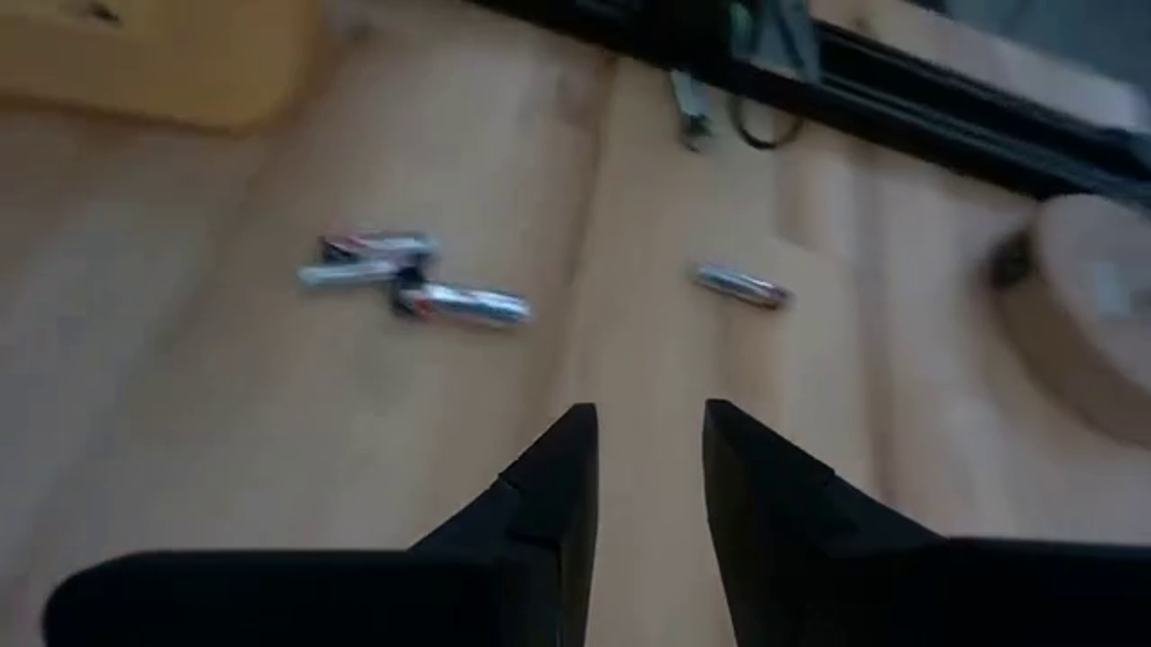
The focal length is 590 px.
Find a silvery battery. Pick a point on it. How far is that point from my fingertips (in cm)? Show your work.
Where the fingertips would meet: pixel (637, 425), depth ≈ 10.9 cm
Silvery battery: pixel (716, 277), depth ≈ 26.3 cm
Forward = object depth − fingertip depth = 26.3 − 10.9 = 15.4 cm
Right of the fingertips ≈ 5.0 cm
Down from the fingertips ≈ -4.0 cm
Total distance = √(forward² + right² + down²) = √(15.4² + 5.0² + (-4.0)²) = 16.7 cm
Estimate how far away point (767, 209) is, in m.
0.303
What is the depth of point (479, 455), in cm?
20.4
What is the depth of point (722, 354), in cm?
25.1
